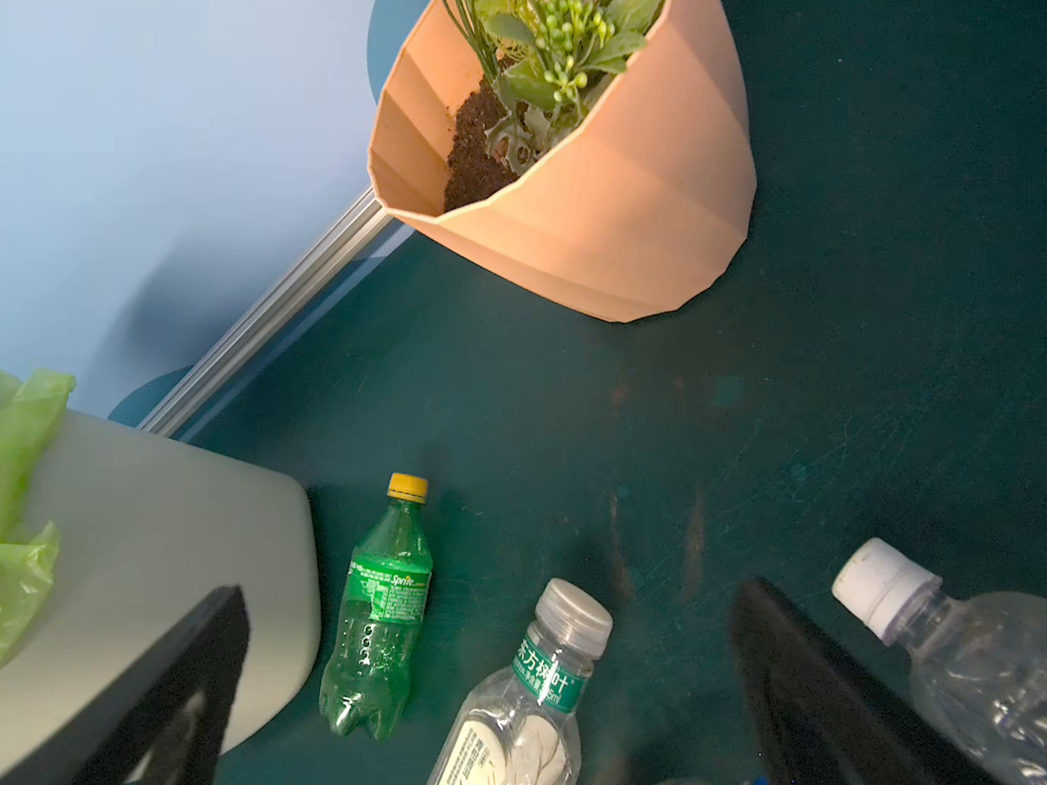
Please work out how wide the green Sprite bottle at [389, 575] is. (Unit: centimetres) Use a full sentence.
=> The true width of the green Sprite bottle at [389, 575] is 6 centimetres.
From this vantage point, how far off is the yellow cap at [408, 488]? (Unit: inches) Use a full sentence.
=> The distance between the lens and the yellow cap at [408, 488] is 15 inches.
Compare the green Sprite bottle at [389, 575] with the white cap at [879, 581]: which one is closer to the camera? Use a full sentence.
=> Between the green Sprite bottle at [389, 575] and the white cap at [879, 581], the lens is nearest to the white cap.
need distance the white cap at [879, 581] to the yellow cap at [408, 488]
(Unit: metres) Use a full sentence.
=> The distance from the white cap at [879, 581] to the yellow cap at [408, 488] is 0.29 metres.
